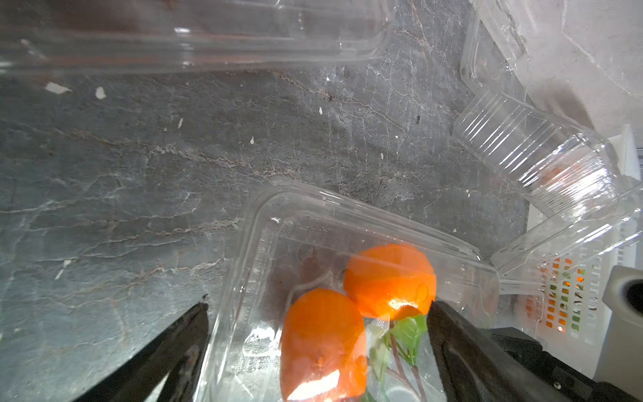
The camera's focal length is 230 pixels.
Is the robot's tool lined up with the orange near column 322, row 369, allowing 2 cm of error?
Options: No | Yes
No
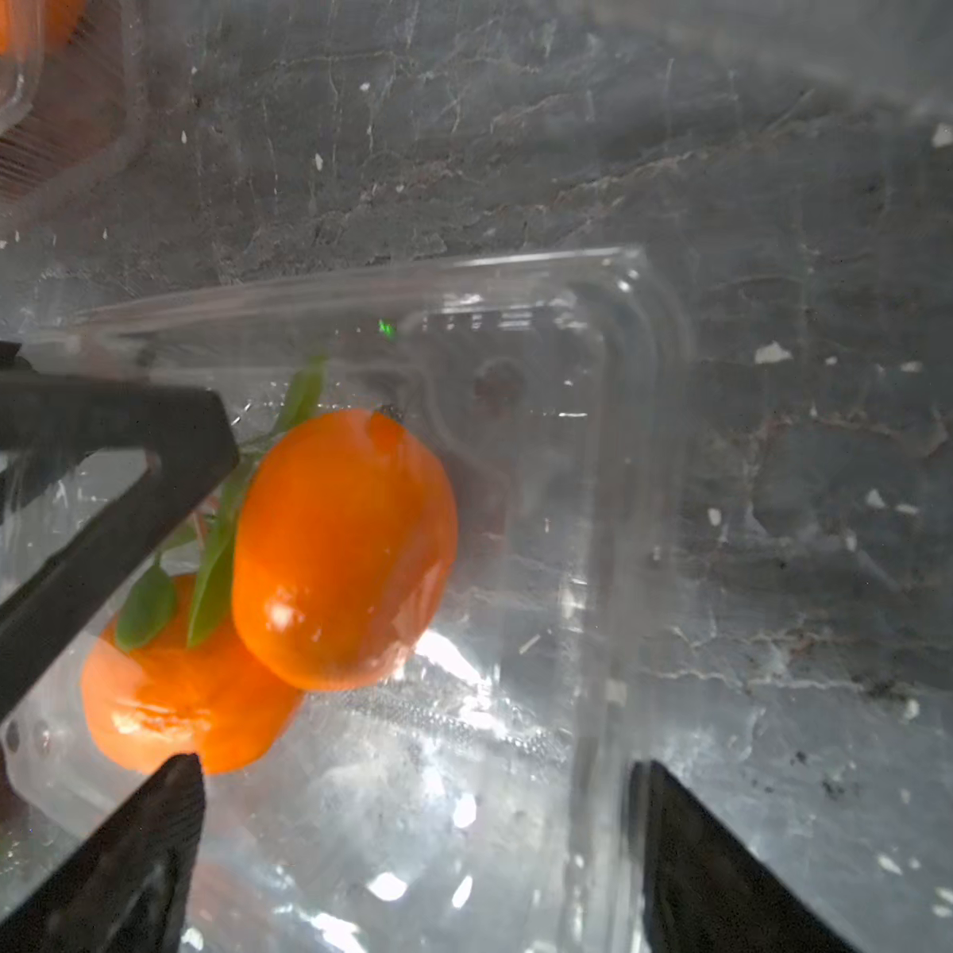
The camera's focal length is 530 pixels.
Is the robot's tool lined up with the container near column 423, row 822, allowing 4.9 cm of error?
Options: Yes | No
No
